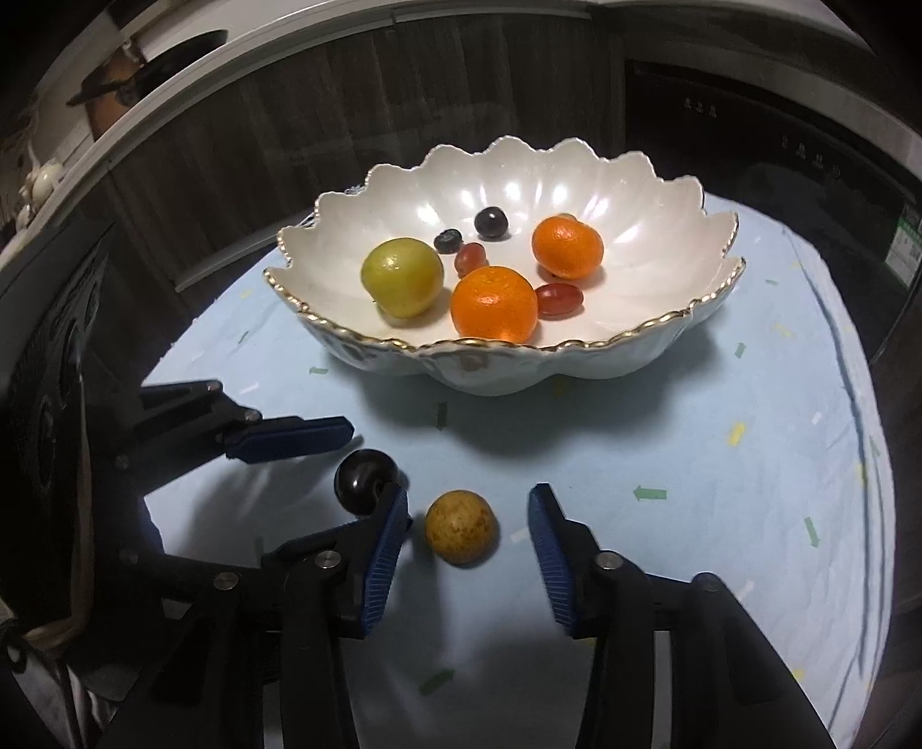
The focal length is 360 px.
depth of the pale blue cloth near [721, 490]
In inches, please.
4.8 in.
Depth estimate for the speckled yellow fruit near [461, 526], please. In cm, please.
11.5 cm.
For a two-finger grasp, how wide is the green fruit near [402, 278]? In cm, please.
4.4 cm.
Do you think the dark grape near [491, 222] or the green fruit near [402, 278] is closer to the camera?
The green fruit.
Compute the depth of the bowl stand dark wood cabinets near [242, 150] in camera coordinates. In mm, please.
407 mm.
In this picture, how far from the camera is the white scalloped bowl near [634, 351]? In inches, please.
4.3 in.
